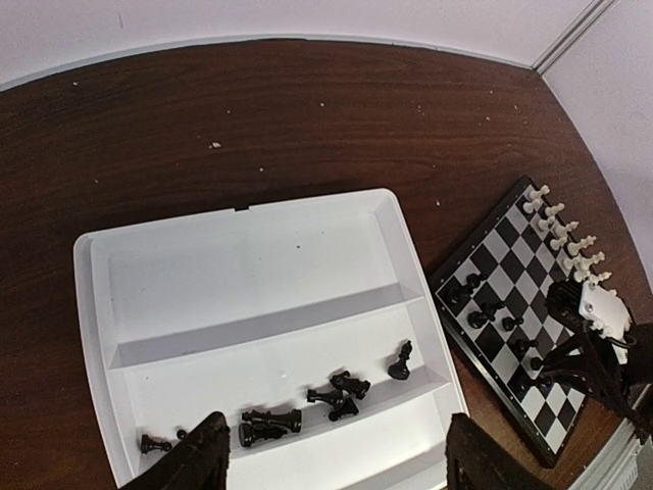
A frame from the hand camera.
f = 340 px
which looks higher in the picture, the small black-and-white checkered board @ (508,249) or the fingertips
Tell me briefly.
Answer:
In the picture, the small black-and-white checkered board @ (508,249) appears higher than the fingertips.
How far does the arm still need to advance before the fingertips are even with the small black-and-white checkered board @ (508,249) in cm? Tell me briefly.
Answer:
About 28.1 cm, forward only.
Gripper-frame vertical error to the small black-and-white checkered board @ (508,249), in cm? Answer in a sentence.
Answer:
You'd move 6.1 cm down.
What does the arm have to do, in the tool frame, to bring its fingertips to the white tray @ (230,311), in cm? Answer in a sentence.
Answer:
Move the gripper 8.9 cm left, 6.7 cm down and 16.3 cm forward.
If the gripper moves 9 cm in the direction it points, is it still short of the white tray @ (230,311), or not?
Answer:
yep
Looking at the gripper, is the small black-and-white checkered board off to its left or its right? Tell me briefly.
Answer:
Right, I think.
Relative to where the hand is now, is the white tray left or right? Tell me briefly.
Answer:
Confirmed: left.
